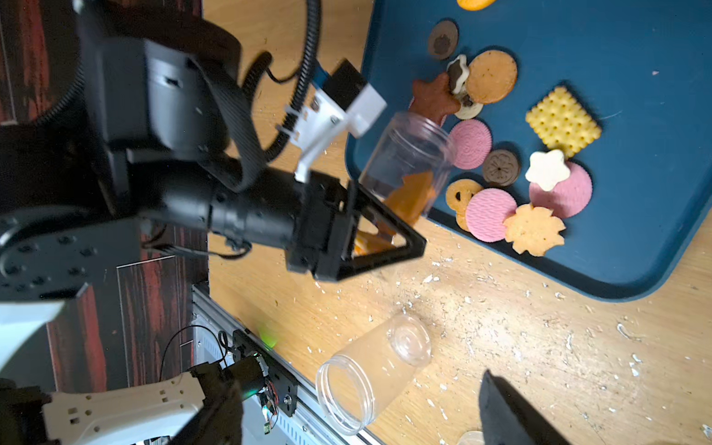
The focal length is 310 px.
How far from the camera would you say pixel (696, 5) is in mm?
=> 188 mm
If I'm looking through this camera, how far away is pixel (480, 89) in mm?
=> 266 mm
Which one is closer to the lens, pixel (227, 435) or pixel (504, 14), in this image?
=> Pixel (227, 435)
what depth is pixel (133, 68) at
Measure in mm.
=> 141 mm
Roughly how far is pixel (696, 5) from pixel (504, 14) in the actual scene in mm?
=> 116 mm
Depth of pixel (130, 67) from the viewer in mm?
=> 140 mm
